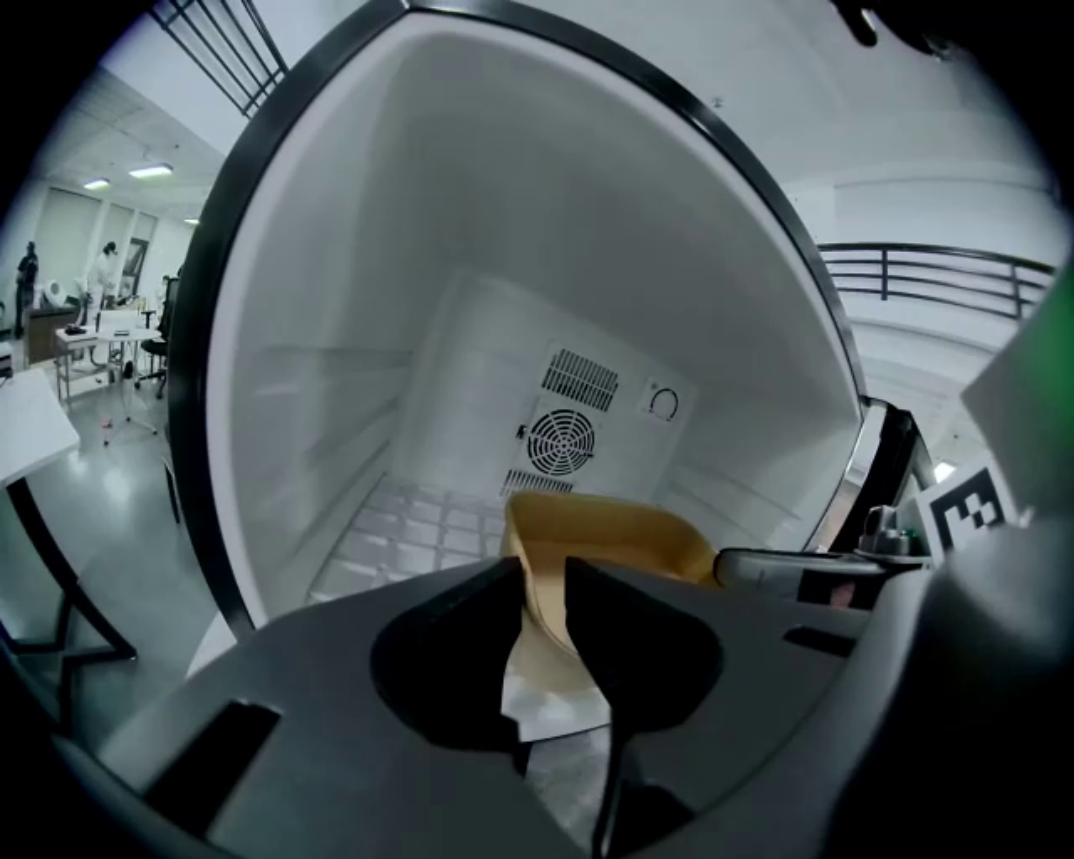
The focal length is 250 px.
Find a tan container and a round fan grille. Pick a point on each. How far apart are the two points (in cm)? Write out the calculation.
Tan container: at (646, 537), depth ~ 16.6 cm
Round fan grille: at (561, 437), depth ~ 27.8 cm
Gap across the image ~ 8.8 cm
Depth gap = 27.8 - 16.6 = 11.2 cm
Straight-line distance = sqrt(gap across the image**2 + depth gap**2) = sqrt(8.8**2 + 11.2**2) = 14.2 cm
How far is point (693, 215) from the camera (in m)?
0.075
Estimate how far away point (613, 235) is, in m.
0.116
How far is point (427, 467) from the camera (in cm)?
26.2
